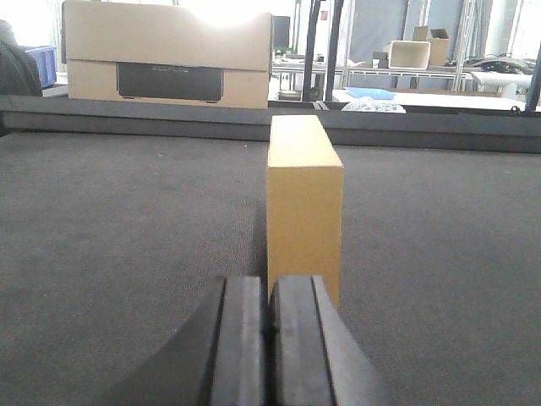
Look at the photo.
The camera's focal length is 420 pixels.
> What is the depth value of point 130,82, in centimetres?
101.3 cm.
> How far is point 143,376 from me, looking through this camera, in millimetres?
79 mm.
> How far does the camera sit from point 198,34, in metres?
0.971 m.
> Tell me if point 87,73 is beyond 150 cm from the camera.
No.
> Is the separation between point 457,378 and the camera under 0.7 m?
Yes.
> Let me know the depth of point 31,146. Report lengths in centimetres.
90.3 cm.
